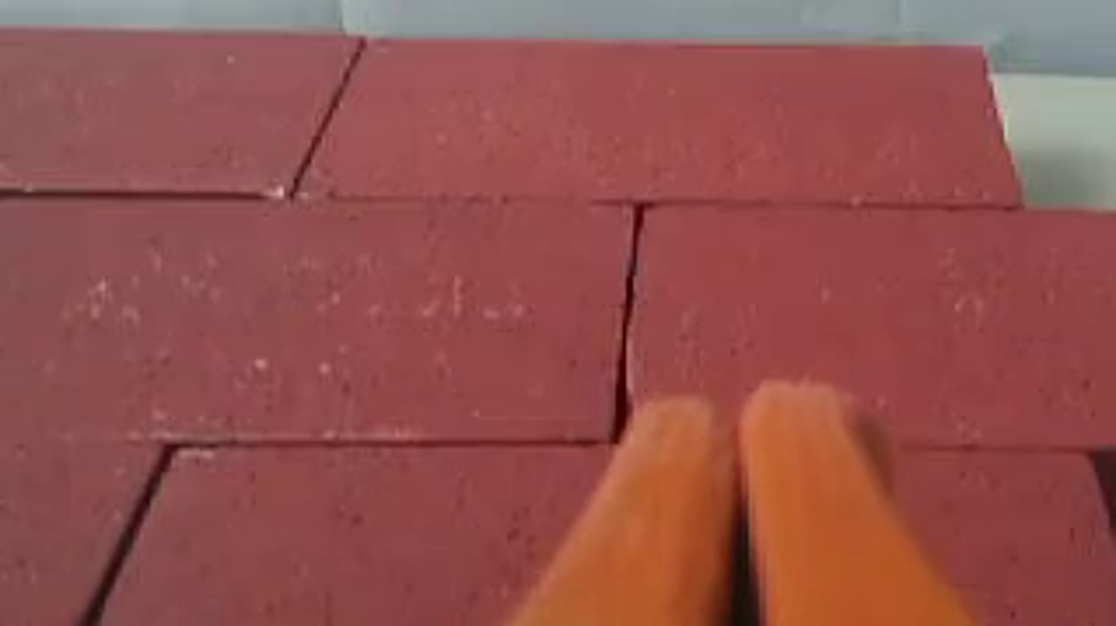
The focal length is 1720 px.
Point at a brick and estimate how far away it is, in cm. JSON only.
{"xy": [484, 120], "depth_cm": 60.4}
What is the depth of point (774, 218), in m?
0.551
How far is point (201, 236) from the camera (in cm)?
53.6
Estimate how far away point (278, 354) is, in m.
0.483
